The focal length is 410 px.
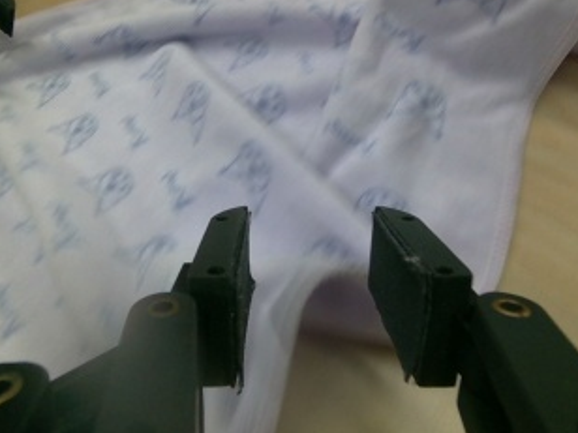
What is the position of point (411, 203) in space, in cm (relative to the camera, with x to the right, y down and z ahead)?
(5.2, -0.6, 17.6)

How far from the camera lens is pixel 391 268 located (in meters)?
0.086

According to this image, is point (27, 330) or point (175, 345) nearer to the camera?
point (175, 345)

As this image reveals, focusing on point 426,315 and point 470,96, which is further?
point 470,96

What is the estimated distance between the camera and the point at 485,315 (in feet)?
0.219

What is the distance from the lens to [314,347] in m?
0.152

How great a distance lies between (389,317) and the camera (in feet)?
0.282

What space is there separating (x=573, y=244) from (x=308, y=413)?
114mm

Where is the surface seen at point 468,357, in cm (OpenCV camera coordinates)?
(3.1, 2.4, 7.2)

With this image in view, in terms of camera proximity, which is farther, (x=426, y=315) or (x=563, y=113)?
(x=563, y=113)

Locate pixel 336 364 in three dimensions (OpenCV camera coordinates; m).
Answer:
(0.017, 0.054, 0.150)

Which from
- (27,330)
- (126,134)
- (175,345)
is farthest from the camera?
(126,134)

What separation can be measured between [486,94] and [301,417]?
0.168 m

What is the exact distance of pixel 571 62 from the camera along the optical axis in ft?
0.660

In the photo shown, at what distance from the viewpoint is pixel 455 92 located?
20.2 cm

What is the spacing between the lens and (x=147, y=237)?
0.178 meters

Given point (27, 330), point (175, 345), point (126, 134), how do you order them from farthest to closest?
1. point (126, 134)
2. point (27, 330)
3. point (175, 345)

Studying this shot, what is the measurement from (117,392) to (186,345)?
1.1cm

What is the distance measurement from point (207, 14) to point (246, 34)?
2.7cm

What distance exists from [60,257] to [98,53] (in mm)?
145

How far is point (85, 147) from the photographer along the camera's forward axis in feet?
0.693

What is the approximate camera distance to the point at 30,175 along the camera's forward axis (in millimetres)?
206

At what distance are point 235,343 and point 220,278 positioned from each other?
0.013 metres
